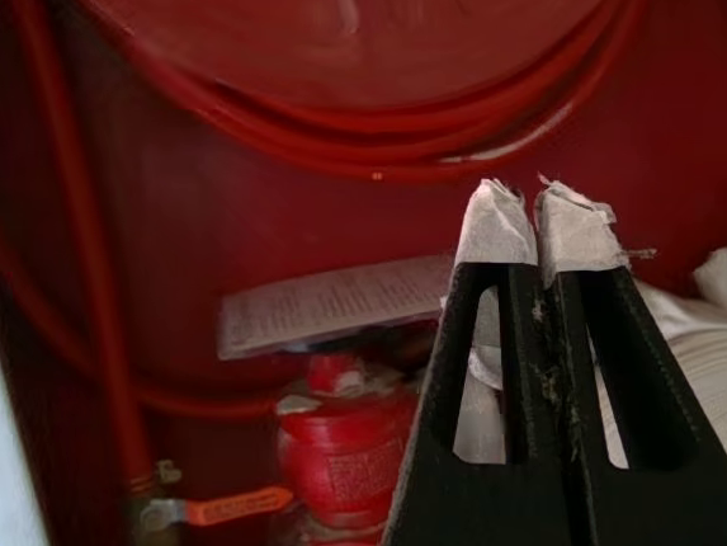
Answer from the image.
[INFO] the spot at pixel (x=689, y=310) ↔ the card at (x=333, y=302) distance: 29.8 centimetres
[INFO] the card at (x=333, y=302) depth value: 59.8 centimetres
[INFO] 3D distance between the spot at pixel (x=36, y=373) and the spot at pixel (x=229, y=3): 29.2 centimetres
[INFO] the spot at pixel (x=229, y=3)-the spot at pixel (x=180, y=453) closer to camera: the spot at pixel (x=229, y=3)
[INFO] Distance (the spot at pixel (x=343, y=357), the spot at pixel (x=180, y=453)): 15.8 centimetres
